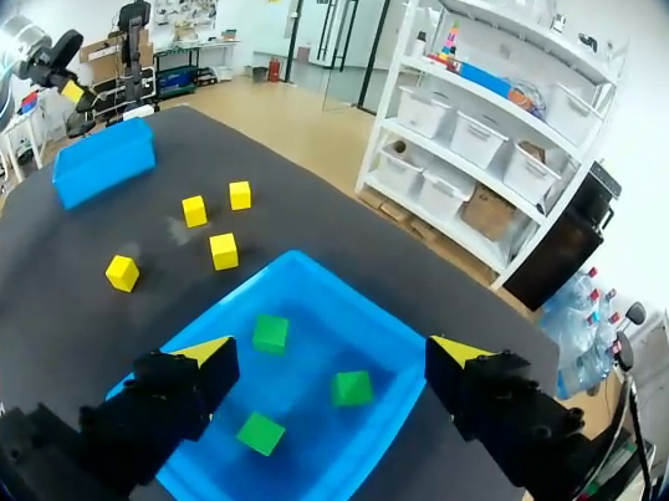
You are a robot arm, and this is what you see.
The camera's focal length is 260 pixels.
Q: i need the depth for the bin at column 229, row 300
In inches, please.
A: Somewhere near 8.0 in.
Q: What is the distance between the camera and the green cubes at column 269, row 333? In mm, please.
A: The green cubes at column 269, row 333 sits about 231 mm away.
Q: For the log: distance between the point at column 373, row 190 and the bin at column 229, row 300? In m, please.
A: They're about 1.631 m apart.
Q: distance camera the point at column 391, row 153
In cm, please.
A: That's 145.3 cm.
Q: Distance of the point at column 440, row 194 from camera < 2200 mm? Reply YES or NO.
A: YES
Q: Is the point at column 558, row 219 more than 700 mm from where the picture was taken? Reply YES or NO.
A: YES
